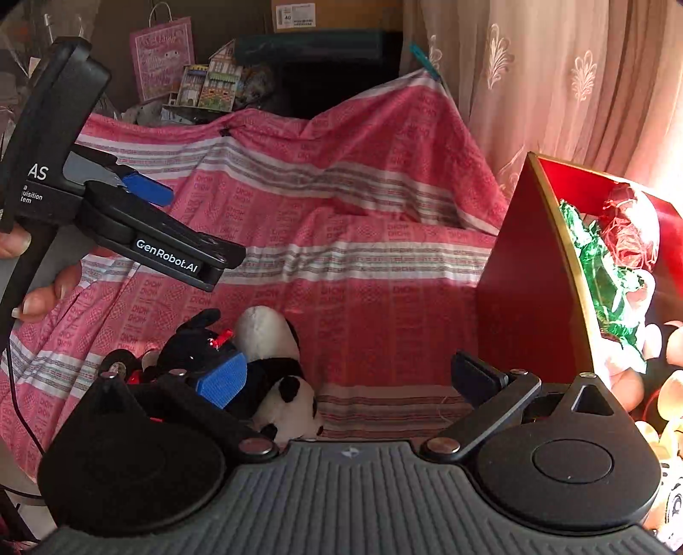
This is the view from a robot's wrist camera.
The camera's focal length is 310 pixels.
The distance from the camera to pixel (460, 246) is 21 in.
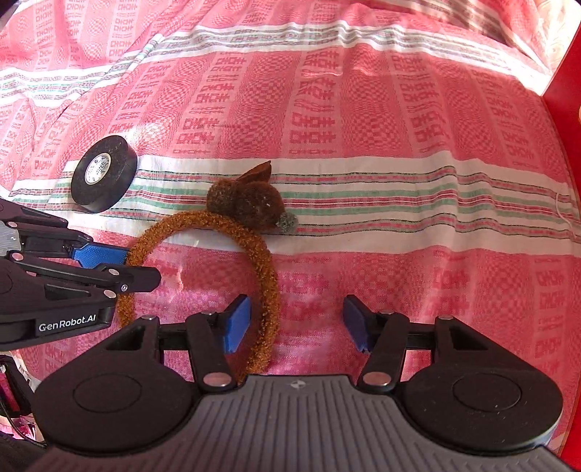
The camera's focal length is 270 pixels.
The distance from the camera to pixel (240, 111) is 9 in.
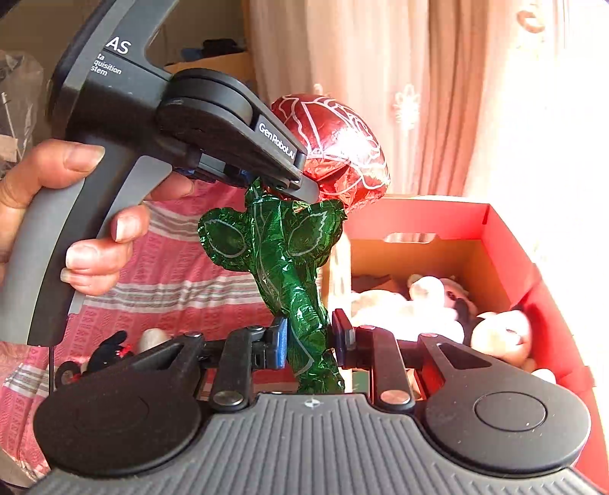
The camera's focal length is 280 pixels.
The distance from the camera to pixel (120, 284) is 22 in.
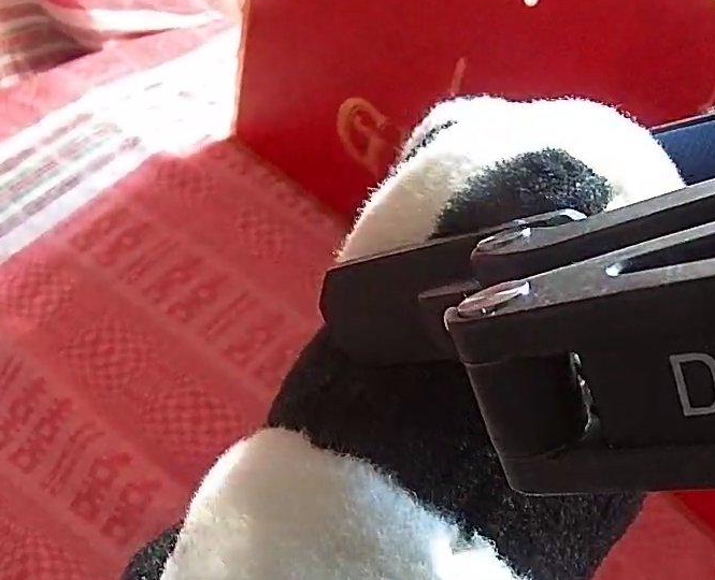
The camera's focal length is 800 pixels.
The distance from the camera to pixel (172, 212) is 17 in.
